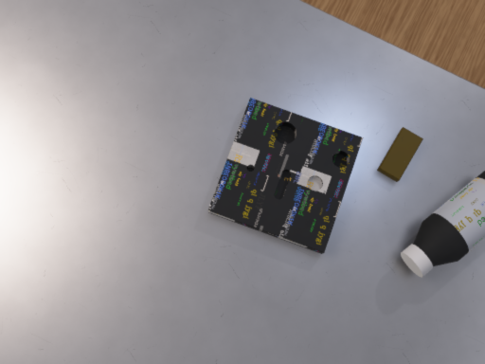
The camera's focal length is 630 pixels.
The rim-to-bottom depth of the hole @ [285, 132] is 0.6 inches.
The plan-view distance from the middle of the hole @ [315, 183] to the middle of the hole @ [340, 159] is 1.4 inches.
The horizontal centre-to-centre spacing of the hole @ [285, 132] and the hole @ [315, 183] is 2.3 inches.
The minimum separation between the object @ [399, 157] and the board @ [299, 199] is 1.0 inches.
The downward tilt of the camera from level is 80 deg.
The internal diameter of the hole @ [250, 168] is 0.3 inches.
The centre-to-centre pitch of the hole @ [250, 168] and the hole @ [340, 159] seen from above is 3.6 inches.
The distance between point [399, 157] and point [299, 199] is 4.4 inches.
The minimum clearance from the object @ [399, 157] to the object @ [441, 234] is 1.8 inches.
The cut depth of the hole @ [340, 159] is 0.6 inches.
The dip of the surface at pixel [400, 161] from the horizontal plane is 0 deg.
